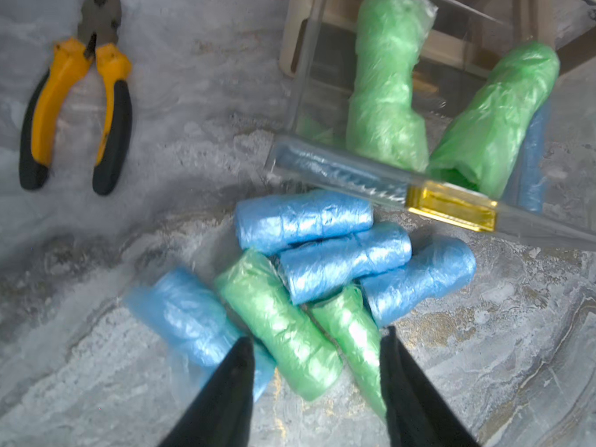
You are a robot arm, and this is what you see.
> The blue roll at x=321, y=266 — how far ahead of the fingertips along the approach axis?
4in
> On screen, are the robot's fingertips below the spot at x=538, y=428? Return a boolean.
False
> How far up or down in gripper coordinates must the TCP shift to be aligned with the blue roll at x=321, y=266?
2in down
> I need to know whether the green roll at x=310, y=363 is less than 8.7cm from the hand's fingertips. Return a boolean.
False
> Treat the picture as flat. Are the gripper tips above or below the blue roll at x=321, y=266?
Below
